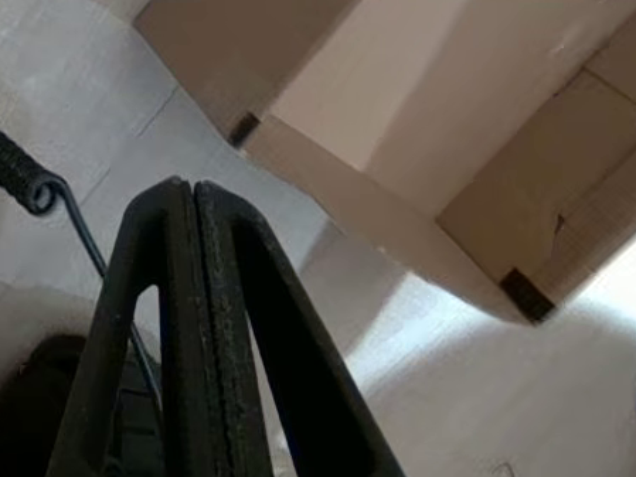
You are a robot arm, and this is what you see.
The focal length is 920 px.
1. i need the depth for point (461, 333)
~0.845 m
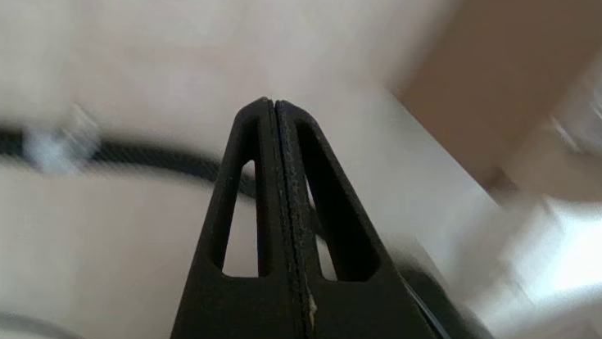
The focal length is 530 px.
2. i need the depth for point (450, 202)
~0.583 m
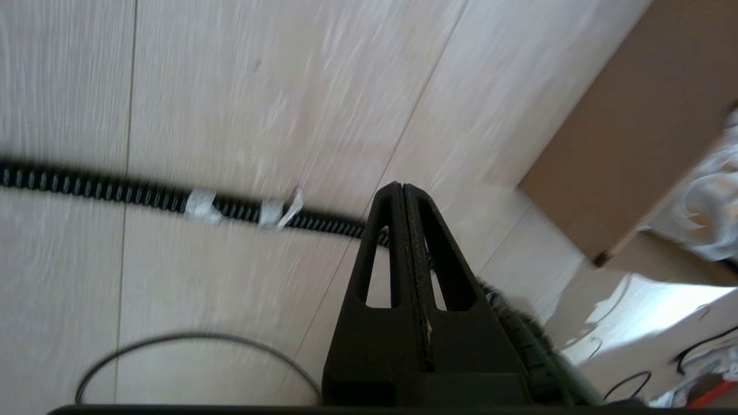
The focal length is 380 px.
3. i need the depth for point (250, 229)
~0.335 m
